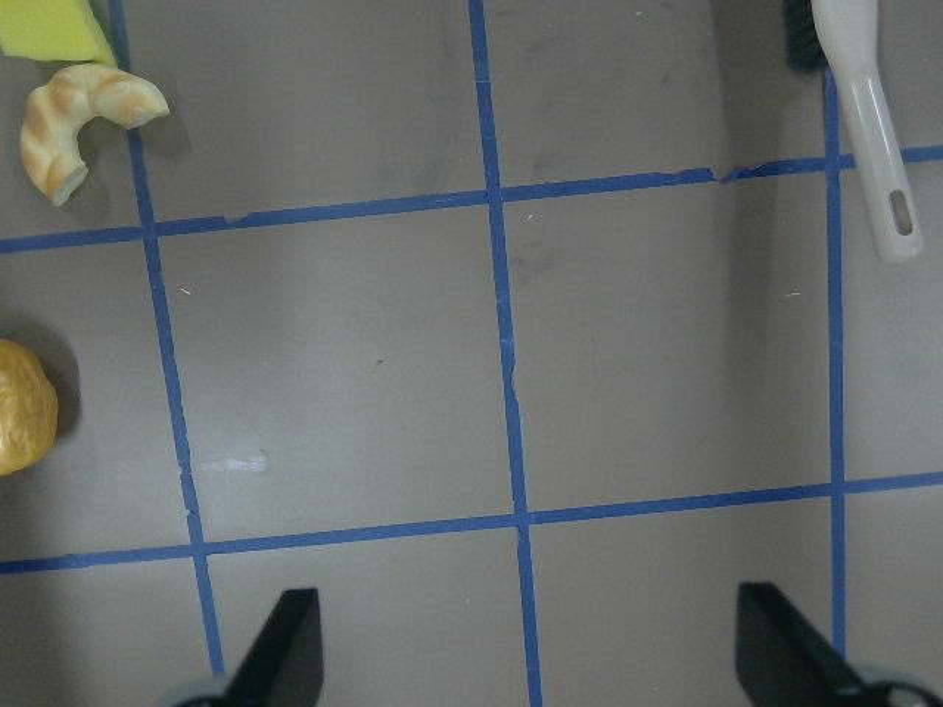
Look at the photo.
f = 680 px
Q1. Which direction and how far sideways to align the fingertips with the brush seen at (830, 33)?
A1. Right: 20.4 cm

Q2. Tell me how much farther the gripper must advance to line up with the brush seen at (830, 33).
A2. 27.5 cm

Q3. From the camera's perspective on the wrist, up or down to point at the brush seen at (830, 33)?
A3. Up

